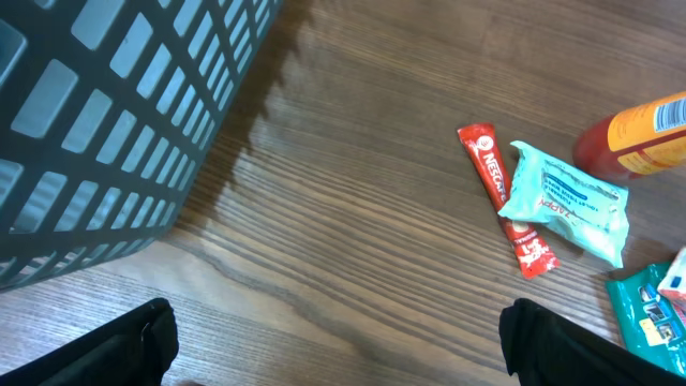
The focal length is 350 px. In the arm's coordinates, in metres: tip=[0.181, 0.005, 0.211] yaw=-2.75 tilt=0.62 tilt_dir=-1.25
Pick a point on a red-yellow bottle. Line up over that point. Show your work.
Red-yellow bottle: at (632, 146)
Where the gripper would land: (330, 270)
Gap right in the picture: about 0.247 m
Gap up in the picture: about 0.105 m
Picture right, in the arm's axes = (cos(yaw), sin(yaw)) = (cos(-2.75), sin(-2.75)) = (-0.924, -0.382)
Picture up, in the arm's axes = (-sin(yaw), cos(yaw)) = (0.382, -0.924)
Move = gap right * picture right + gap up * picture up = 0.247 * (-0.924, -0.382) + 0.105 * (0.382, -0.924) = (-0.188, -0.191) m
Target = tip + move = (0.181, 0.005) + (-0.188, -0.191) = (-0.007, -0.186) m
Distance to move = sqrt((-0.188)^2 + (-0.191)^2) = 0.268 m
Lined up to begin with (within 0.02 m)? 0.268 >= 0.02, so no
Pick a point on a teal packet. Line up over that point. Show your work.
Teal packet: at (561, 198)
Where the gripper would land: (330, 270)
Gap right in the picture: about 0.201 m
Gap up in the picture: about 0.064 m
Picture right, in the arm's axes = (cos(yaw), sin(yaw)) = (cos(-2.75), sin(-2.75)) = (-0.924, -0.382)
Picture up, in the arm's axes = (-sin(yaw), cos(yaw)) = (0.382, -0.924)
Move = gap right * picture right + gap up * picture up = 0.201 * (-0.924, -0.382) + 0.064 * (0.382, -0.924) = (-0.161, -0.136) m
Target = tip + move = (0.181, 0.005) + (-0.161, -0.136) = (0.020, -0.131) m
Distance to move = sqrt((-0.161)^2 + (-0.136)^2) = 0.211 m
Lined up to begin with (within 0.02 m)? 0.211 >= 0.02, so no
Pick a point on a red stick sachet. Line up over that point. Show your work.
Red stick sachet: at (537, 257)
Where the gripper would land: (330, 270)
Gap right in the picture: about 0.189 m
Gap up in the picture: about 0.013 m
Picture right, in the arm's axes = (cos(yaw), sin(yaw)) = (cos(-2.75), sin(-2.75)) = (-0.924, -0.382)
Picture up, in the arm's axes = (-sin(yaw), cos(yaw)) = (0.382, -0.924)
Move = gap right * picture right + gap up * picture up = 0.189 * (-0.924, -0.382) + 0.013 * (0.382, -0.924) = (-0.170, -0.084) m
Target = tip + move = (0.181, 0.005) + (-0.170, -0.084) = (0.011, -0.079) m
Distance to move = sqrt((-0.170)^2 + (-0.084)^2) = 0.190 m
Lined up to begin with (within 0.02 m)? 0.190 >= 0.02, so no
